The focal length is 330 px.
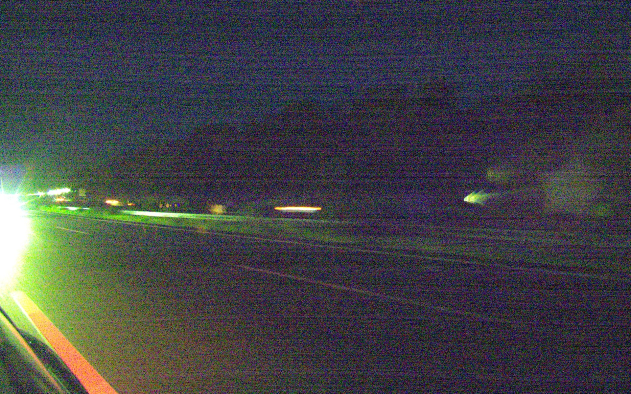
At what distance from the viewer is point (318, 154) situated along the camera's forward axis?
140ft

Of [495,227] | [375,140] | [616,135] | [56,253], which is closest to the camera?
[56,253]

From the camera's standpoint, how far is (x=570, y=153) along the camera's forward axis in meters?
27.2

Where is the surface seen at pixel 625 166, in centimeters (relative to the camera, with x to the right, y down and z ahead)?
(2403, -218, 2504)

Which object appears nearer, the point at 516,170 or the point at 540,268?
the point at 540,268

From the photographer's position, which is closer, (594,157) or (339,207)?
(339,207)

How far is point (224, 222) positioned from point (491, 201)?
76.5ft

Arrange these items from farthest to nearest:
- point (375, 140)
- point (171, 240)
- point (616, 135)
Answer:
point (375, 140) → point (616, 135) → point (171, 240)

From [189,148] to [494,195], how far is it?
62487 millimetres

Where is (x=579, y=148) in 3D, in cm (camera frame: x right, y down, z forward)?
(2141, -366, 2613)

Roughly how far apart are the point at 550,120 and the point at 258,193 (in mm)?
38776

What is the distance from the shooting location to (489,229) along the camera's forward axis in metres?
9.45

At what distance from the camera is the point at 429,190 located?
113 ft

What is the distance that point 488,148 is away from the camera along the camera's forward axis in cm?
3165

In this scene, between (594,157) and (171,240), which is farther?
(594,157)

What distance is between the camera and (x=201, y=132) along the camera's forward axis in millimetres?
72473

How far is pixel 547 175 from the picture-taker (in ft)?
90.7

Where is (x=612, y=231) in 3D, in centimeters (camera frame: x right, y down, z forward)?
(737, 84, 802)

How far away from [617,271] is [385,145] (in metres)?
32.3

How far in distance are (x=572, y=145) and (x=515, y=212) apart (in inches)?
291

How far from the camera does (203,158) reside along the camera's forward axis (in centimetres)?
6887

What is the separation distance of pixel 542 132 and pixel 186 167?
63989 millimetres

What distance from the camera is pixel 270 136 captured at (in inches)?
1913
